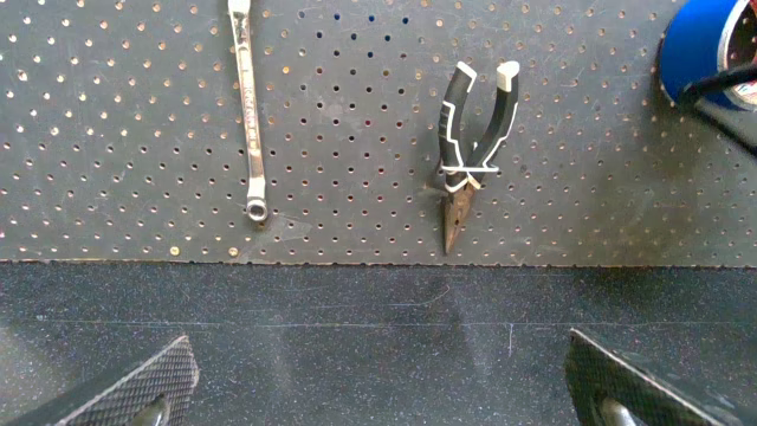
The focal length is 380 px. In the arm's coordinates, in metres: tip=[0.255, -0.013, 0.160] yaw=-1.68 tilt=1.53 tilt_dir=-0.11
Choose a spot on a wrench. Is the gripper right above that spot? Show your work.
Wrench: pixel (256, 155)
Spot straight below the gripper: below the image
Offset right in the image ~ -0.105 m
Offset up in the image ~ 0.221 m
Image right, in the arm's axes = (cos(yaw), sin(yaw)) = (cos(-1.68), sin(-1.68)) = (-0.109, -0.994)
Image up, in the arm's axes = (-sin(yaw), cos(yaw)) = (0.994, -0.109)
Move = offset right * image right + offset up * image up = -0.105 * (-0.109, -0.994) + 0.221 * (0.994, -0.109) = (0.231, 0.080) m
Target = tip + move = (0.255, -0.013) + (0.231, 0.080) = (0.486, 0.067) m
Length of the move = sqrt(0.231**2 + 0.080**2) = 0.244 m
Lined up (within 0.02 m)? 0.244 >= 0.02, so no
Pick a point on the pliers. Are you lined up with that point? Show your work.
Pliers: pixel (466, 166)
Spot straight below the gripper: below the image
Offset right in the image ~ 0.063 m
Offset up in the image ~ 0.215 m
Image right, in the arm's axes = (cos(yaw), sin(yaw)) = (cos(-1.68), sin(-1.68)) = (-0.109, -0.994)
Image up, in the arm's axes = (-sin(yaw), cos(yaw)) = (0.994, -0.109)
Move = offset right * image right + offset up * image up = 0.063 * (-0.109, -0.994) + 0.215 * (0.994, -0.109) = (0.207, -0.086) m
Target = tip + move = (0.255, -0.013) + (0.207, -0.086) = (0.462, -0.099) m
Length of the move = sqrt(0.207**2 + (-0.086)**2) = 0.224 m
Lined up (within 0.02 m)? 0.224 >= 0.02, so no
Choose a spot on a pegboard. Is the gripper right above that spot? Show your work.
Pegboard: pixel (619, 189)
Spot straight below the gripper: below the image
Offset right in the image ~ 0.215 m
Offset up in the image ~ 0.261 m
Image right, in the arm's axes = (cos(yaw), sin(yaw)) = (cos(-1.68), sin(-1.68)) = (-0.109, -0.994)
Image up, in the arm's axes = (-sin(yaw), cos(yaw)) = (0.994, -0.109)
Move = offset right * image right + offset up * image up = 0.215 * (-0.109, -0.994) + 0.261 * (0.994, -0.109) = (0.236, -0.242) m
Target = tip + move = (0.255, -0.013) + (0.236, -0.242) = (0.491, -0.255) m
Length of the move = sqrt(0.236**2 + (-0.242)**2) = 0.338 m
Lined up (within 0.02 m)? 0.338 >= 0.02, so no
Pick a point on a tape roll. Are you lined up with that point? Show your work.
Tape roll: pixel (707, 46)
Spot straight below the gripper: below the image
Offset right in the image ~ 0.223 m
Offset up in the image ~ 0.247 m
Image right, in the arm's axes = (cos(yaw), sin(yaw)) = (cos(-1.68), sin(-1.68)) = (-0.109, -0.994)
Image up, in the arm's axes = (-sin(yaw), cos(yaw)) = (0.994, -0.109)
Move = offset right * image right + offset up * image up = 0.223 * (-0.109, -0.994) + 0.247 * (0.994, -0.109) = (0.221, -0.249) m
Target = tip + move = (0.255, -0.013) + (0.221, -0.249) = (0.476, -0.262) m
Length of the move = sqrt(0.221**2 + (-0.249)**2) = 0.333 m
Lined up (within 0.02 m)? 0.333 >= 0.02, so no
